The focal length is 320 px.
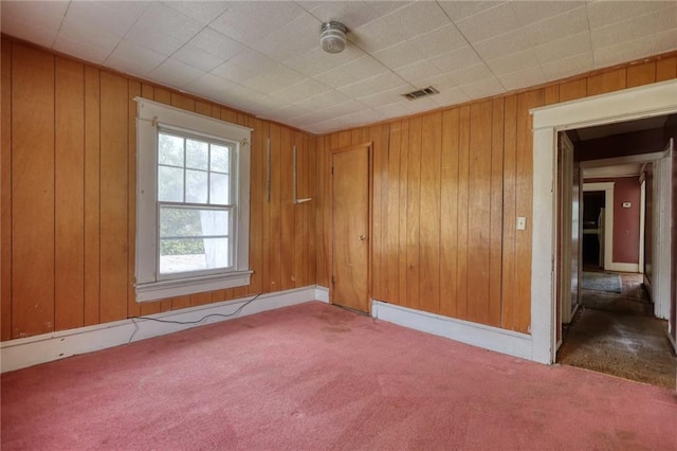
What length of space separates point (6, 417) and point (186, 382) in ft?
3.09

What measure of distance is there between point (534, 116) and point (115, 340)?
14.0 feet

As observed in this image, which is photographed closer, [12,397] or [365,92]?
[12,397]

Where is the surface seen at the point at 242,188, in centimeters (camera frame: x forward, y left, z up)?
(383, 116, 44)

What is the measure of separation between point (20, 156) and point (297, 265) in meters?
3.03

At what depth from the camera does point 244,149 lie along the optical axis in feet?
12.6

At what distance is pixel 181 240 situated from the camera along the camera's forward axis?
3355mm

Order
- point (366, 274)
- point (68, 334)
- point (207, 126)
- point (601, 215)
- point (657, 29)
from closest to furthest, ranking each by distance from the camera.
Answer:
point (657, 29) < point (68, 334) < point (207, 126) < point (366, 274) < point (601, 215)

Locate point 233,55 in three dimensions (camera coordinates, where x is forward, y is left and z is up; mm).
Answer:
(2441, 813, 1312)

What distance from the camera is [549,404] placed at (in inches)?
82.4

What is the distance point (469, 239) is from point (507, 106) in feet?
4.35

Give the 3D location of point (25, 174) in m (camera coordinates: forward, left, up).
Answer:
(2.42, 2.39, 0.39)

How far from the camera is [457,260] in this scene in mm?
3324

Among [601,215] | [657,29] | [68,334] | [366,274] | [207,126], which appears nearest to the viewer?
[657,29]

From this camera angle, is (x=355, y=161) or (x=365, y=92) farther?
(x=355, y=161)

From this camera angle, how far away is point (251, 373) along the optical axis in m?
2.45

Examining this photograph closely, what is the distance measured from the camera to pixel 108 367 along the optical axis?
2.46 metres

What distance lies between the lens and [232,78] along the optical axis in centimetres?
287

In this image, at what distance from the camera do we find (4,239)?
2.33 meters

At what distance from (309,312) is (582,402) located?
9.30 ft

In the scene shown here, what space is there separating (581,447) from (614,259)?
839cm

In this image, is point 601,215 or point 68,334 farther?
point 601,215

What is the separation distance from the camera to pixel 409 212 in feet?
12.2
